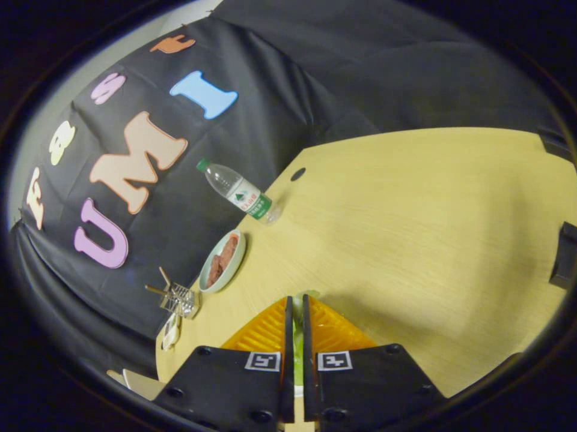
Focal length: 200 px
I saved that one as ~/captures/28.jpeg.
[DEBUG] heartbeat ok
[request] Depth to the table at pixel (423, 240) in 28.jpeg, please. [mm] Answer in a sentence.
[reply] Its depth is about 167 millimeters.
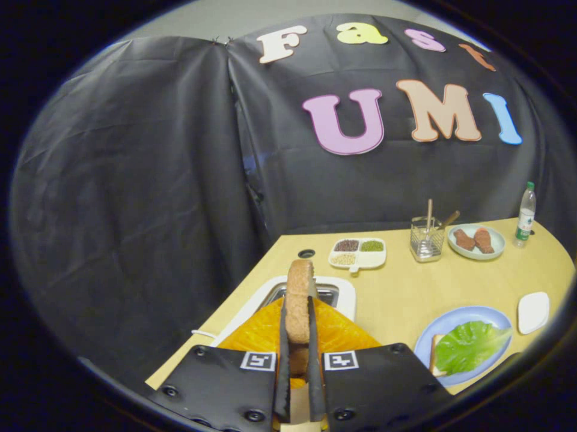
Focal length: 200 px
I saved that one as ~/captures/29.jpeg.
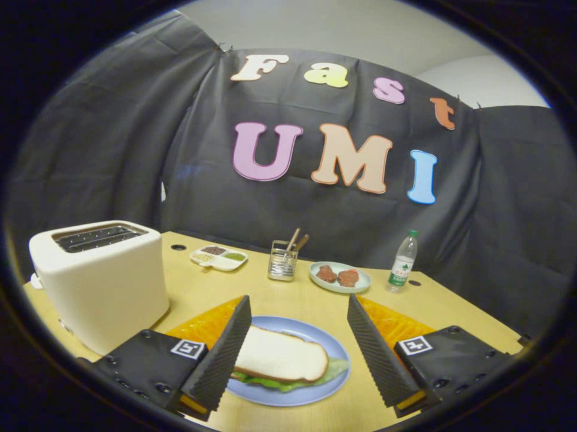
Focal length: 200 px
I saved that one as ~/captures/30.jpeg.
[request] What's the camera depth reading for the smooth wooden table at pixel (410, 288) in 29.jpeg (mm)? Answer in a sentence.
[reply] Its depth is about 354 millimeters.
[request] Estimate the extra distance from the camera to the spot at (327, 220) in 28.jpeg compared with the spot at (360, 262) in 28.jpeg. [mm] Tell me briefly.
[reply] Approximately 104 millimeters.
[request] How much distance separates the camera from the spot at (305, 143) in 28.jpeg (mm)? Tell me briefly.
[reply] Roughly 836 millimeters.
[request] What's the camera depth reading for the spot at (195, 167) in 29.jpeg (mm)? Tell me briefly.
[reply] Approximately 657 millimeters.
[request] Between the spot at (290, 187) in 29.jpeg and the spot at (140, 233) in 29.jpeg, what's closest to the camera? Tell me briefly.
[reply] The spot at (140, 233) in 29.jpeg, I think.
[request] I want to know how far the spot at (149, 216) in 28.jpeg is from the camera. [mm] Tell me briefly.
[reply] Estimated at 653 millimeters.
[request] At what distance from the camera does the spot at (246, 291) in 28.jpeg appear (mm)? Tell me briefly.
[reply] 341 millimeters or so.
